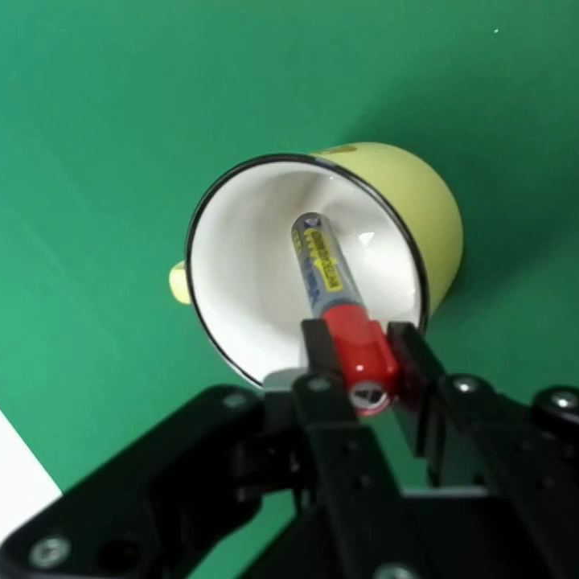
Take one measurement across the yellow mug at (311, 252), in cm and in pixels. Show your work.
Real size ~ 12.6 cm
Endpoints: (177, 299), (455, 203)
Apparent size = sqrt((455 - 177)**2 + (299 - 203)**2) = 294 px
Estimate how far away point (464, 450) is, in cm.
10.9
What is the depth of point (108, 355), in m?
0.41
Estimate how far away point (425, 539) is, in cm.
8.5
